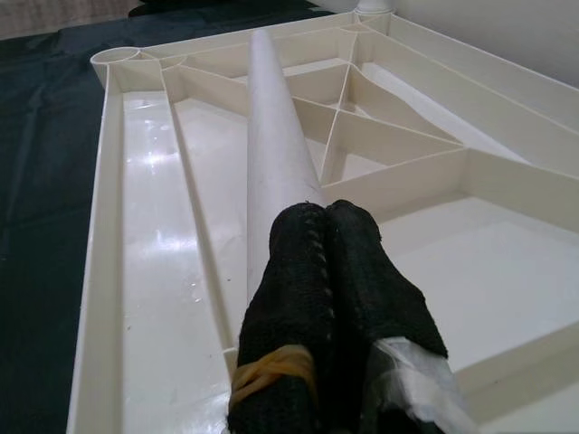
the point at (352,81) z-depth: 30.2cm.
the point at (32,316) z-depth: 20.9cm.
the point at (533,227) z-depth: 19.5cm.
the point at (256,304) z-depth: 6.4cm.
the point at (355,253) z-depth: 6.9cm.
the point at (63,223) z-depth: 26.9cm.
